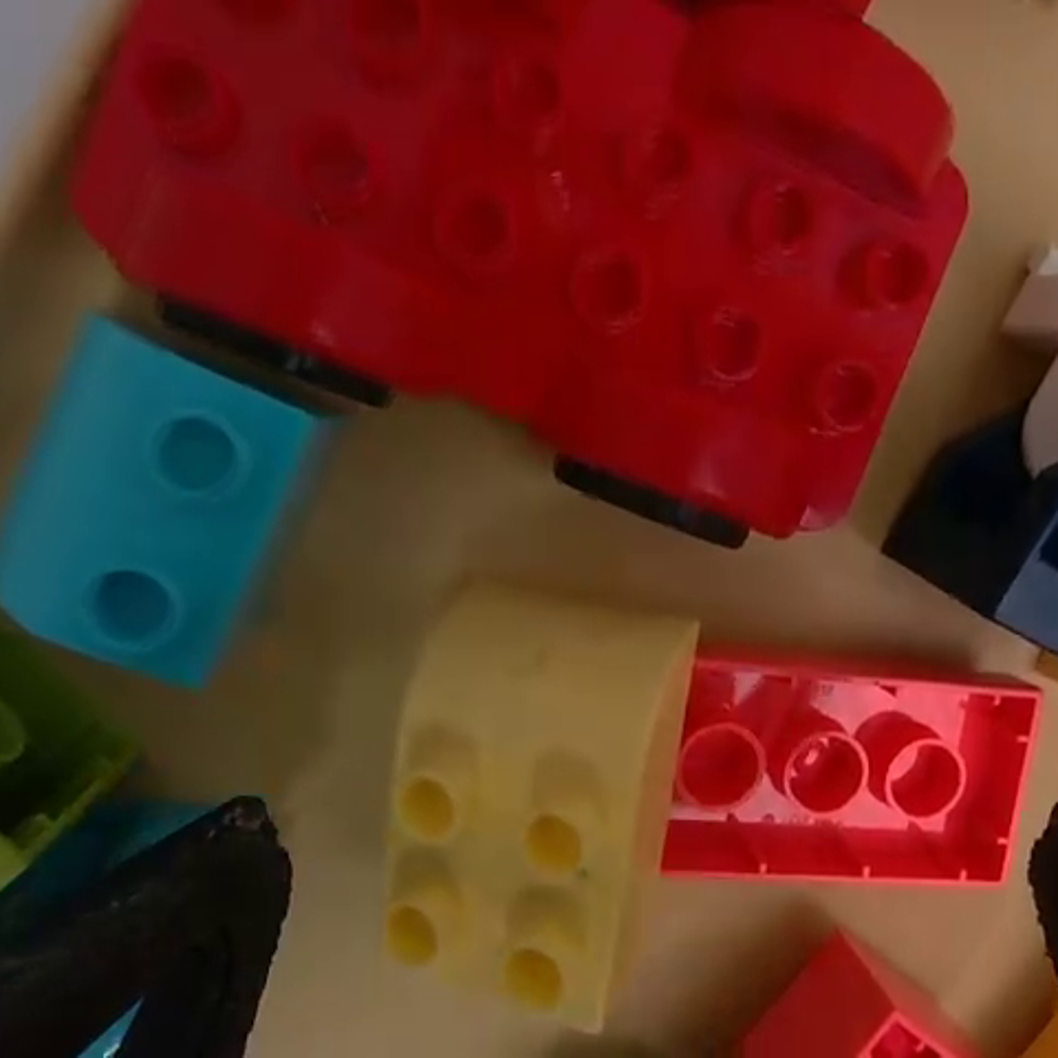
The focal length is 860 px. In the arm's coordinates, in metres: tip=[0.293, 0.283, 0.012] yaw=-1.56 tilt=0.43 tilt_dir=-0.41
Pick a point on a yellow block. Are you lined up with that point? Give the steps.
Yellow block: at (521, 805)
Spot straight below the gripper: (646, 827)
Gap right in the picture: about -0.015 m
Gap up in the picture: about 0.002 m
Picture right, in the arm's axes = (cos(yaw), sin(yaw)) = (cos(-1.56), sin(-1.56)) = (0.011, -1.000)
Picture up, in the arm's axes = (-sin(yaw), cos(yaw)) = (1.000, 0.011)
Move = gap right * picture right + gap up * picture up = -0.015 * (0.011, -1.000) + 0.002 * (1.000, 0.011) = (0.002, 0.015) m
Target = tip + move = (0.293, 0.283) + (0.002, 0.015) = (0.295, 0.298) m
Distance to move = sqrt(0.002^2 + 0.015^2) = 0.015 m
Lined up (within 0.02 m)? 0.015 < 0.02, so yes
